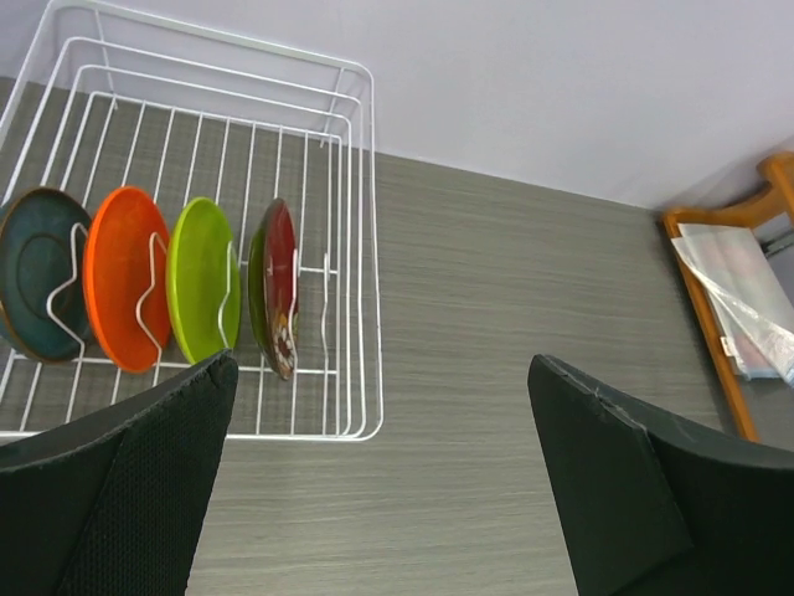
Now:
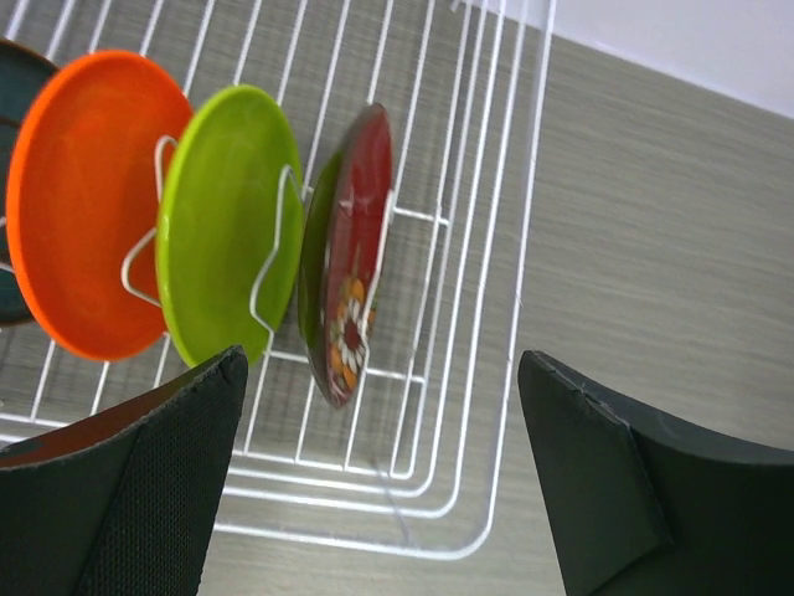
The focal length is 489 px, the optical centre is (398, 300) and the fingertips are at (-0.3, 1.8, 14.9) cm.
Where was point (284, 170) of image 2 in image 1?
[229, 244]
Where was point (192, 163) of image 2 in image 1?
[182, 239]
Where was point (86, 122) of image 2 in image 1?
[114, 226]
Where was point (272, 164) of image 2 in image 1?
[221, 242]
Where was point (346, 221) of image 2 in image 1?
[270, 278]
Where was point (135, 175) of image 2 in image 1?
[138, 257]
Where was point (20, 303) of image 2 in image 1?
[65, 346]
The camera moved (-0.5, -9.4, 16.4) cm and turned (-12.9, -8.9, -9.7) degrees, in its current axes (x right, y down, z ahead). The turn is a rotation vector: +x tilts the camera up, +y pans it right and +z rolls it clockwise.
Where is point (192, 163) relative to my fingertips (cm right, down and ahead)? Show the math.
In image 1: (182, 239)
Lens distortion: small
With the camera's turn undone = (182, 239) rotated by (12.9, 8.9, 9.7) degrees = (280, 98)
Shift in x = 280 - 192 = 88 px
Pixels from centre = 280 - 398 = -118 px
Depth = (focal length · move right - pixels from centre · move ahead) / shift = (489 · (-0.5) - (-118) · 16.4) / 88 = (-244.5 - (-1935.2)) / 88 = 1690.7 / 88 = 19.2 cm
Right of the camera = (x - centre x) · depth / focal length = (192 - 398) · 19.2 / 489 = -8.1 cm
Down from the camera = (y - centre y) · depth / focal length = (163 - 300) · 19.2 / 489 = -5.4 cm
From the fingertips = (right, down, depth) - fingertips = (-8.1, -5.4, 19.2) - (-0.3, 1.8, 14.9) = (-7.8, -7.2, 4.3) cm
Between the fingers? no
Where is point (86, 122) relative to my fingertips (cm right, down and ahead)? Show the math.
In image 1: (114, 226)
Lens distortion: small
With the camera's turn undone = (114, 226) rotated by (12.9, 8.9, 9.7) degrees = (217, 76)
Shift in x = 217 - 86 = 131 px
Pixels from centre = 217 - 398 = -181 px
Depth = (focal length · move right - pixels from centre · move ahead) / shift = (489 · (-0.5) - (-181) · 16.4) / 131 = (-244.5 - (-2968.4)) / 131 = 2723.9 / 131 = 20.8 cm
Right of the camera ≈ -13.5 cm
Down from the camera ≈ -7.7 cm
From the fingertips = (right, down, depth) - fingertips = (-13.5, -7.7, 20.8) - (-0.3, 1.8, 14.9) = (-13.2, -9.5, 5.9) cm
Between the fingers? no
